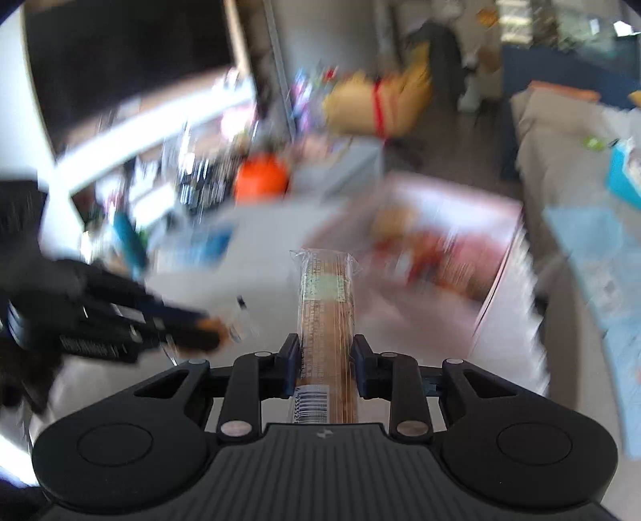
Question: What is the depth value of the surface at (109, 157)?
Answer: 146.0cm.

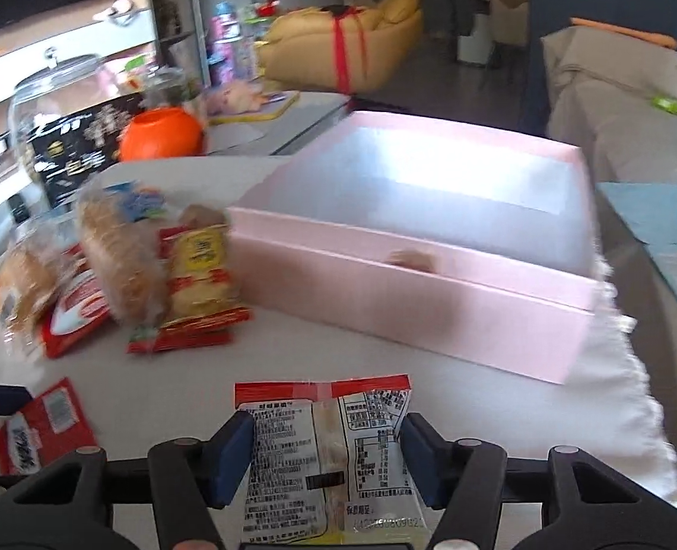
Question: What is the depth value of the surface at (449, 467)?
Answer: 8.6cm.

